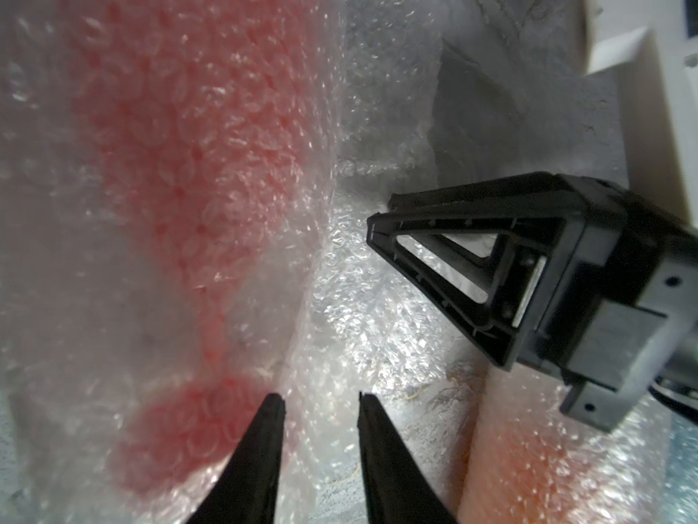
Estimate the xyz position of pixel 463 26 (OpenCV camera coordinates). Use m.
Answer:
(0.069, -0.134, 0.180)

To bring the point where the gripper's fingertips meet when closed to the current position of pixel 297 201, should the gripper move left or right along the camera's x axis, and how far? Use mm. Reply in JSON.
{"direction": "left", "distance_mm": 21}

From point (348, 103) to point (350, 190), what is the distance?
1.77 inches

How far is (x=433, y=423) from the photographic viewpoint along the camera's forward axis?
0.732ft

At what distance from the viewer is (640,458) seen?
0.523 feet

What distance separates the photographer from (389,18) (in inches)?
6.43

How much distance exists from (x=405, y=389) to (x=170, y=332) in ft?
0.502

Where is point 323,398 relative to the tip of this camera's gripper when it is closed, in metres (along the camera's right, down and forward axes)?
(-0.009, 0.034, 0.092)

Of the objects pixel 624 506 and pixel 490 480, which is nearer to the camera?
pixel 624 506

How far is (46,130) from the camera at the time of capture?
118 millimetres

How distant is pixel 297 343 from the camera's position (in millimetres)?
176

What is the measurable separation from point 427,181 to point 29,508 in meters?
0.274

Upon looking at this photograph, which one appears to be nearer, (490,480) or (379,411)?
(379,411)

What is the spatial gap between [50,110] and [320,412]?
20.5 centimetres

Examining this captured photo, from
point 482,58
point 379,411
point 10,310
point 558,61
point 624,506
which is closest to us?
point 379,411

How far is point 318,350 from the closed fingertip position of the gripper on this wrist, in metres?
0.086

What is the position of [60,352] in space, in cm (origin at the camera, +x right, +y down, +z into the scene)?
(-14.2, 4.2, 13.4)

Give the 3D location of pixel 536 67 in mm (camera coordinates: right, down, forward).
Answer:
(125, -122, 203)

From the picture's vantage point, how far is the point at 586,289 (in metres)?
0.099

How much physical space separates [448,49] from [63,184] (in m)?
0.218

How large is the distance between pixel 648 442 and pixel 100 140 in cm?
29.6

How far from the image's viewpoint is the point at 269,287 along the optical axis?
0.165 metres

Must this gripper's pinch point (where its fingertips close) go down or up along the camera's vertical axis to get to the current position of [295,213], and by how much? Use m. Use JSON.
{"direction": "up", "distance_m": 0.073}

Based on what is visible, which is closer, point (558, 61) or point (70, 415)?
point (70, 415)

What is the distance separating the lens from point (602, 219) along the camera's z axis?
0.092 meters

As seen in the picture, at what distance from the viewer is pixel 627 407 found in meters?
0.106

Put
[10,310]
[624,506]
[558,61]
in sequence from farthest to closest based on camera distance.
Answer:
[558,61] > [624,506] > [10,310]
